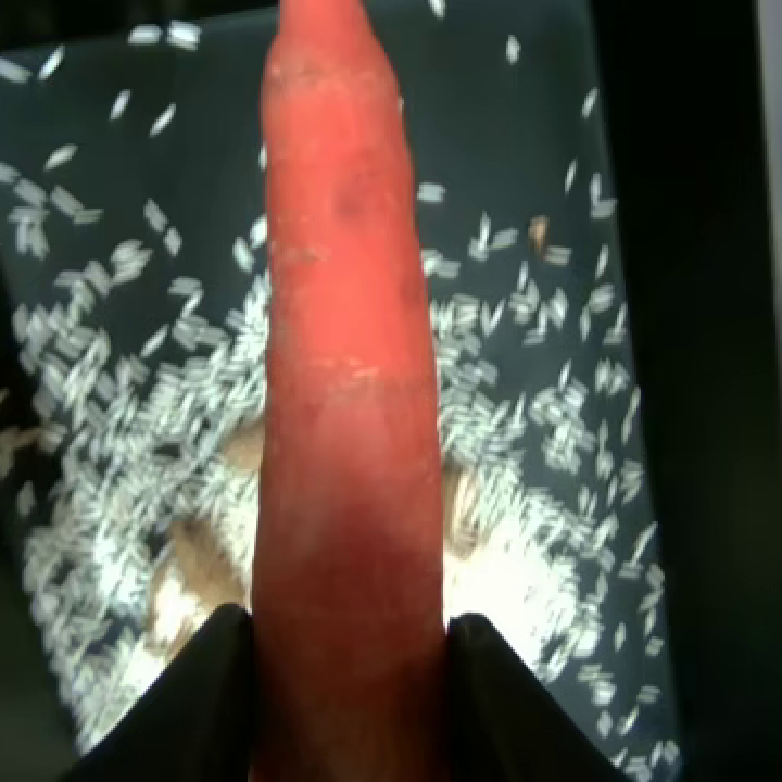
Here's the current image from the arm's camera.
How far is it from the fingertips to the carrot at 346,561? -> About 1.9 cm
